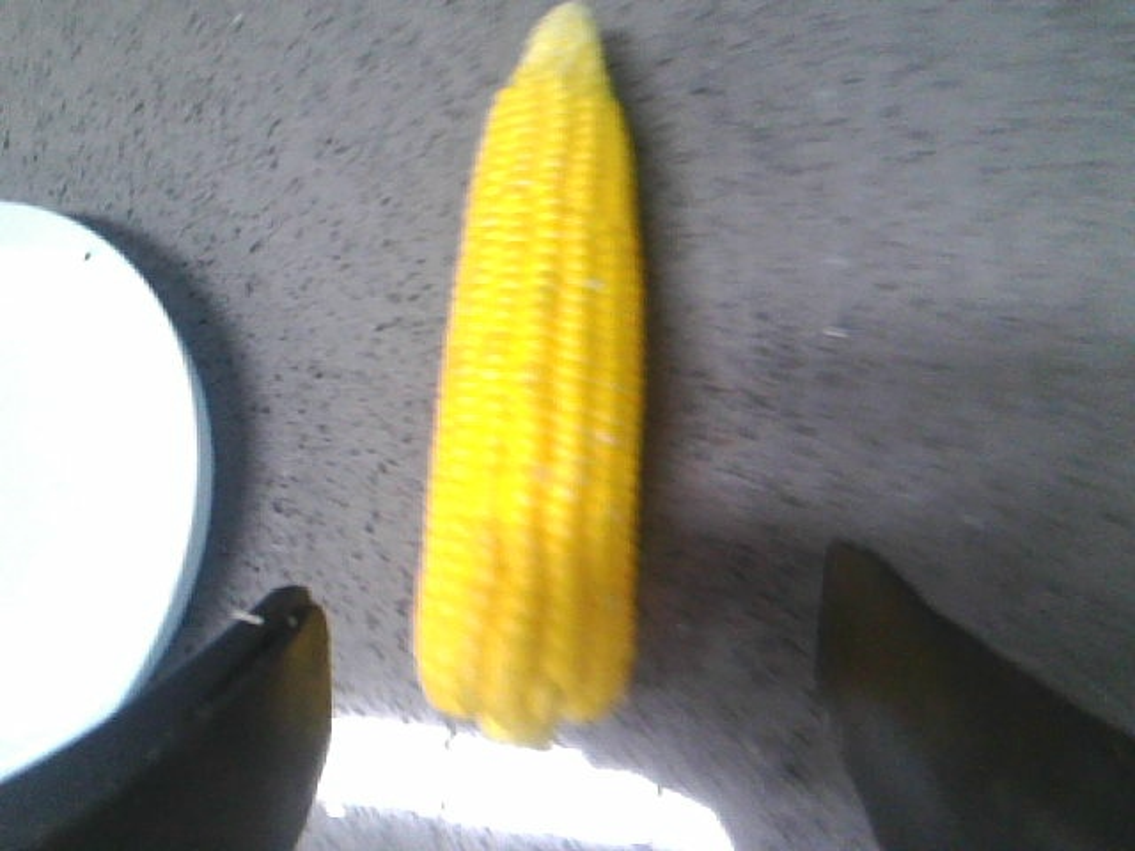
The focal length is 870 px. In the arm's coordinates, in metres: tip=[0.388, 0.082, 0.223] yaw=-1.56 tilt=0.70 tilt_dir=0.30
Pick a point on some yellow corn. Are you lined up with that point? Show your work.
Yellow corn: at (534, 380)
Where the gripper would land if it went straight down: (685, 658)
Offset right in the image ≈ -0.022 m
Offset up in the image ≈ 0.057 m
Image right, in the arm's axes = (cos(yaw), sin(yaw)) = (cos(-1.56), sin(-1.56)) = (0.011, -1.000)
Image up, in the arm's axes = (-sin(yaw), cos(yaw)) = (1.000, 0.011)
Move = offset right · image right + offset up · image up = -0.022 · (0.011, -1.000) + 0.057 · (1.000, 0.011) = (0.057, 0.023) m
New position = tip + move = (0.388, 0.082) + (0.057, 0.023) = (0.445, 0.105) m
Length of the move = √(0.057² + 0.023²) = 0.061 m
Lined up (within 0.02 m)? 0.061 ≥ 0.02, so no
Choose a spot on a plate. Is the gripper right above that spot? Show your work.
Plate: at (80, 499)
Where the gripper would land if it went straight down: (685, 658)
Offset right in the image ≈ -0.171 m
Offset up in the image ≈ 0.049 m
Image right, in the arm's axes = (cos(yaw), sin(yaw)) = (cos(-1.56), sin(-1.56)) = (0.011, -1.000)
Image up, in the arm's axes = (-sin(yaw), cos(yaw)) = (1.000, 0.011)
Move = offset right · image right + offset up · image up = -0.171 · (0.011, -1.000) + 0.049 · (1.000, 0.011) = (0.047, 0.172) m
New position = tip + move = (0.388, 0.082) + (0.047, 0.172) = (0.435, 0.254) m
Length of the move = √(0.047² + 0.172²) = 0.178 m
Lined up (within 0.02 m)? 0.178 ≥ 0.02, so no
